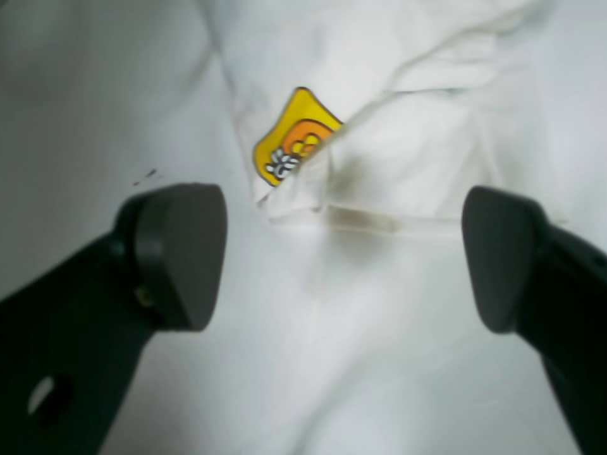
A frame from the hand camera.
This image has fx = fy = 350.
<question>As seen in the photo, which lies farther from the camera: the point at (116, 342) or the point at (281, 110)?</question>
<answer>The point at (281, 110)</answer>
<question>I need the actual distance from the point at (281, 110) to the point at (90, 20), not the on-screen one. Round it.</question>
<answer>Roughly 27 cm</answer>
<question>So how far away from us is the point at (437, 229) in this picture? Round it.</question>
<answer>Roughly 24 cm</answer>
